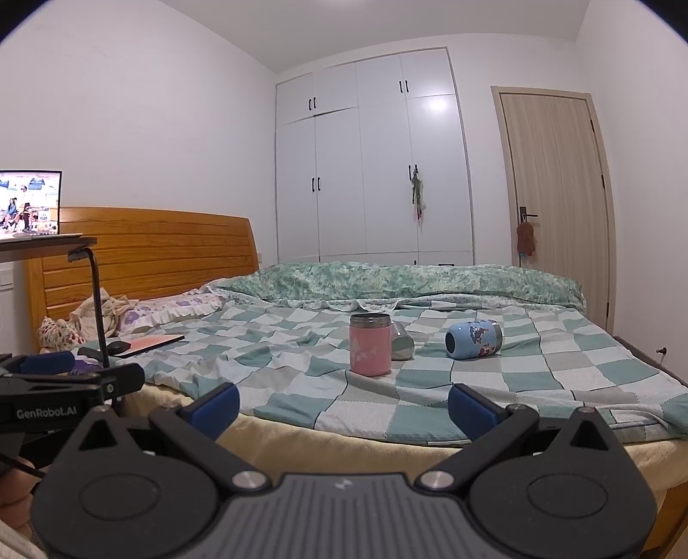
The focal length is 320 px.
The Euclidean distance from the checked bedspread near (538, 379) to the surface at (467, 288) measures 75.1 cm.
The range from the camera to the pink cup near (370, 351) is 57.6 cm.
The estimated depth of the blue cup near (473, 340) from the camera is 62.7 cm.
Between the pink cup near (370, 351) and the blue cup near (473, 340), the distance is 22.6 cm.
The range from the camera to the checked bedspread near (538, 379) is 47.5 cm.
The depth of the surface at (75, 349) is 67.7 cm.
